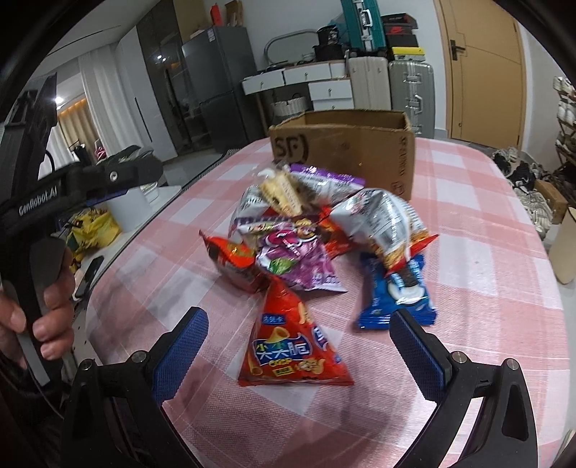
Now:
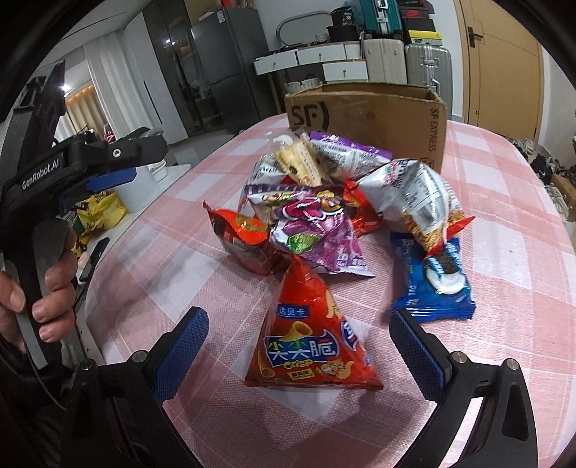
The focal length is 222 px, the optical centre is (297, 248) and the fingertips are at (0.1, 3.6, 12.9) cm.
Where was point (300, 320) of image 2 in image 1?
[279, 326]
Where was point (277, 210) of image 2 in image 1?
[261, 239]
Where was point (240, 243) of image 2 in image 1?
[231, 266]
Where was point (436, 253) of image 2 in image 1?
[398, 269]
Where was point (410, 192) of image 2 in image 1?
[374, 219]
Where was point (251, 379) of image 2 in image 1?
[243, 379]
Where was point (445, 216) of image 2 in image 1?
[406, 237]
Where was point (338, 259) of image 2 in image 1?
[314, 278]
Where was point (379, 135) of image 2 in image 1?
[354, 163]
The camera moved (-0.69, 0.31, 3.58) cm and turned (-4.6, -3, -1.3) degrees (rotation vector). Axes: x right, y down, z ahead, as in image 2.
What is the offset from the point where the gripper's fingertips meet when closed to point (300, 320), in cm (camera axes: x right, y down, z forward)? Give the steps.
Same point in image 1: (279, 326)
Lens distortion: too large to triangulate
Depth by eye: about 10.9 cm
Right of the camera: about 0.1 cm
Down from the camera: about 3.7 cm
Offset = (right, down, depth) - fingertips = (0.1, 3.7, 10.9) - (0.1, 3.6, 12.9) = (0.0, 0.1, -2.0) cm
Between the fingers? yes
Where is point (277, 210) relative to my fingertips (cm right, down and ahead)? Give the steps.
Same point in image 1: (261, 239)
Lens distortion: small
Without the rotation = (261, 239) rotated by (4.6, 3, 1.3) degrees = (273, 220)
Parallax in y = 220 - 210 = 10 px
Pixels from centre = 220 - 248 = -28 px
Depth = (focal length * move down - pixels from centre * move ahead) / parallax = (222 * 0.31 - (-28) * 3.58) / 10 = (68.82 - (-100.24)) / 10 = 169.06 / 10 = 16.9 cm
Right of the camera = (x - centre x) * depth / focal length = (277 - 297) * 16.9 / 222 = -1.5 cm
Down from the camera = (y - centre y) * depth / focal length = (210 - 248) * 16.9 / 222 = -2.9 cm
Offset = (right, down, depth) - fingertips = (-1.5, -2.9, 16.9) - (0.1, 3.6, 12.9) = (-1.6, -6.5, 4.0) cm
Between the fingers? no
